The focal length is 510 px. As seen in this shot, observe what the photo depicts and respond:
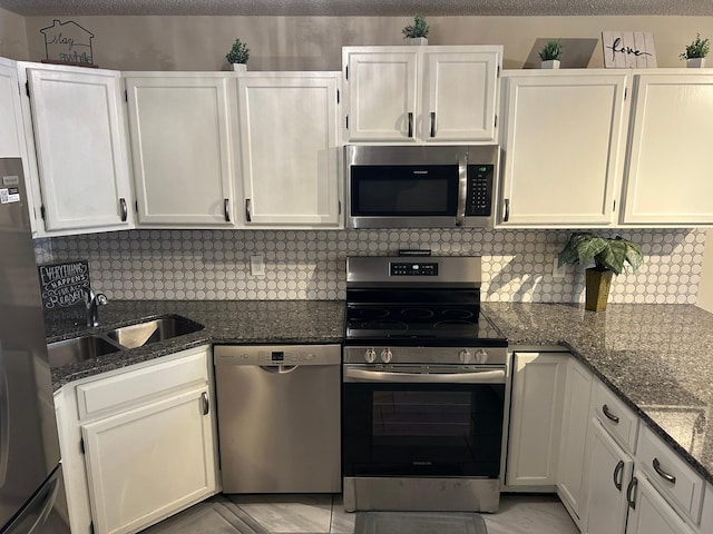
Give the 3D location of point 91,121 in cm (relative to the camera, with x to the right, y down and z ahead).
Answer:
(-120, -66, 231)

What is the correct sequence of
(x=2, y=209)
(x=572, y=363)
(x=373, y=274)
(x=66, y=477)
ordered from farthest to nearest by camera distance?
(x=373, y=274) > (x=572, y=363) > (x=66, y=477) > (x=2, y=209)

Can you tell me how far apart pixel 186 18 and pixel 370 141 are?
1201 millimetres

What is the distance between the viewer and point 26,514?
4.91 feet

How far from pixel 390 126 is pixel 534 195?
775mm

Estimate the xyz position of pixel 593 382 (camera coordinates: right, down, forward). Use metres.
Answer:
(0.97, 0.47, 2.07)

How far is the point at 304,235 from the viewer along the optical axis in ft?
9.39

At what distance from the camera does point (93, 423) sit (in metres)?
2.01

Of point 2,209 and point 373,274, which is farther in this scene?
point 373,274

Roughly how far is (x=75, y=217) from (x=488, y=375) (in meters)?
2.01

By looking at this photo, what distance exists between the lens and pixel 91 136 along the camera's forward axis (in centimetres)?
231

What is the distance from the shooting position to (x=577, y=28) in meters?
2.62

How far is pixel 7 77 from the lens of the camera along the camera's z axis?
2.03m

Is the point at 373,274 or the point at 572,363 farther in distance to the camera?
the point at 373,274

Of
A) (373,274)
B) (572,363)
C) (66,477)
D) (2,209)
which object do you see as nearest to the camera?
(2,209)

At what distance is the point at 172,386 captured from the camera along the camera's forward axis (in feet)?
7.26

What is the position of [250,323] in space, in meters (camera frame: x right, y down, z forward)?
(-0.53, 0.28, 2.51)

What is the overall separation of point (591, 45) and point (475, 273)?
1.32 m

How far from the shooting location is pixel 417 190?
243 centimetres

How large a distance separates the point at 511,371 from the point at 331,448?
0.93 metres

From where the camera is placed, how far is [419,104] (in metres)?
2.37

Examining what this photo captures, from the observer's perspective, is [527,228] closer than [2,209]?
No

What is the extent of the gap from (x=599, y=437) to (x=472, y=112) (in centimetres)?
150
